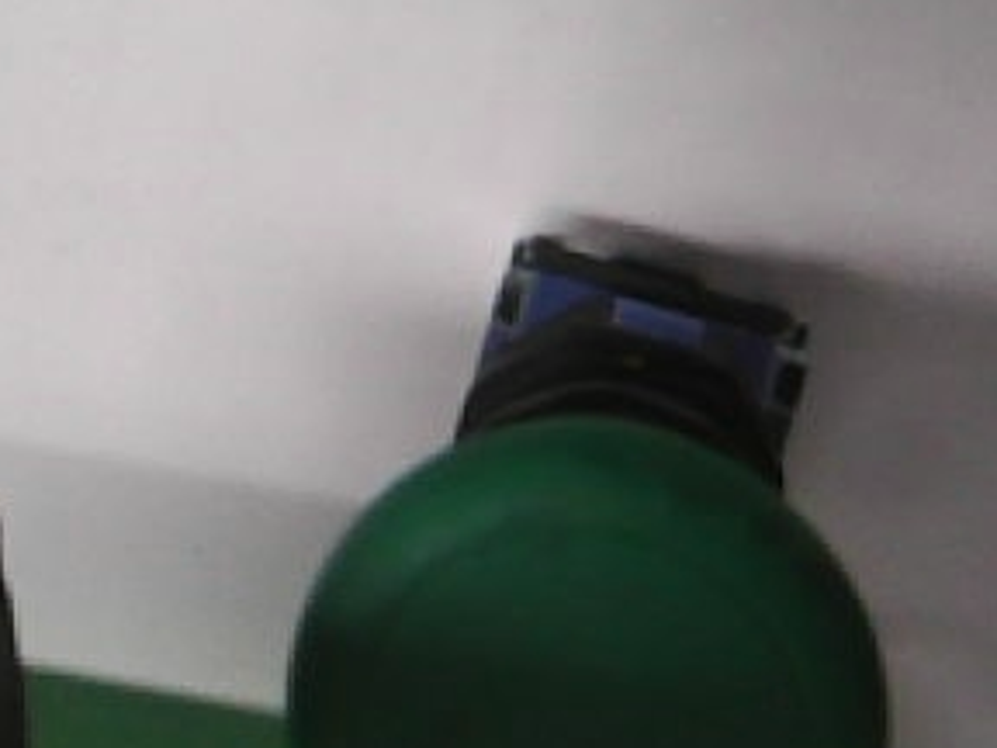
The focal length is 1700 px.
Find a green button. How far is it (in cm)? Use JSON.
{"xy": [593, 711], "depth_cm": 10.9}
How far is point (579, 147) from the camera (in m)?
0.183
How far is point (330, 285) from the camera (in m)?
0.187
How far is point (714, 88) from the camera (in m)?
0.181
